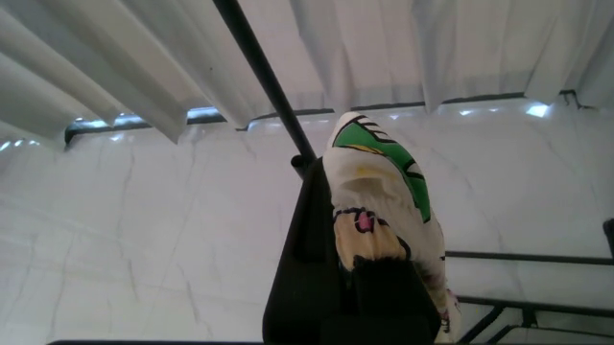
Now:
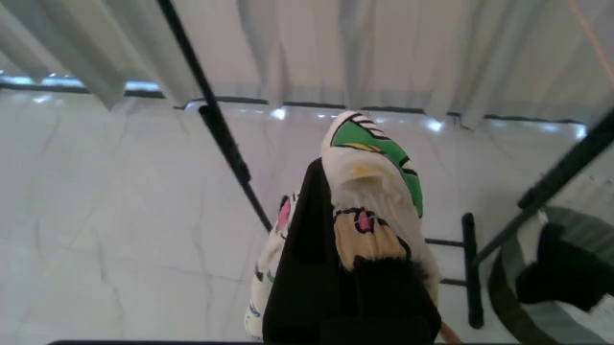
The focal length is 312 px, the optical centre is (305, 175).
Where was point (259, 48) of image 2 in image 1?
[320, 55]
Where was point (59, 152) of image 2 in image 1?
[137, 190]
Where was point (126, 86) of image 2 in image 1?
[187, 115]
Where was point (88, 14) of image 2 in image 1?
[146, 53]
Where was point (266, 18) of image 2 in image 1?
[325, 22]
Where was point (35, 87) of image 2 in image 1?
[110, 128]
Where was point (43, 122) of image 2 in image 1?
[120, 161]
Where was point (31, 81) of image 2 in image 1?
[105, 124]
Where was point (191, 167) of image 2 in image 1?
[264, 192]
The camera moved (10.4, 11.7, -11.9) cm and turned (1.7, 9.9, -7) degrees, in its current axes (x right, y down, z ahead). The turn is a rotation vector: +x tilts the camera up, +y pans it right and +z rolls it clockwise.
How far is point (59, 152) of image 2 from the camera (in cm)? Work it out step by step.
In image 1: (137, 190)
Lens distortion: small
Without the rotation = (137, 190) rotated by (-1.7, -9.9, 7) degrees = (58, 175)
Parallax in y = 175 − 152 = 23 px
Pixels from centre = 175 − 175 = 0 px
Depth = (focal length × move down − pixels from centre × move ahead) ÷ parallax = (312 × 11.7 − 0 × (-11.9)) ÷ 23 = (3650.4 − 0) ÷ 23 = 3650.4 ÷ 23 = 158.7 cm
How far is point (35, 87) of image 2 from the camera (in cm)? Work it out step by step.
In image 1: (110, 128)
Lens distortion: small
Without the rotation = (110, 128) rotated by (-1.7, -9.9, 7) degrees = (35, 102)
Parallax in y = 102 − 87 = 15 px
Pixels from centre = 102 − 175 = -73 px
Depth = (focal length × move down − pixels from centre × move ahead) ÷ parallax = (312 × 11.7 − (-73) × (-11.9)) ÷ 15 = (3650.4 − 868.7) ÷ 15 = 2781.7 ÷ 15 = 185.4 cm
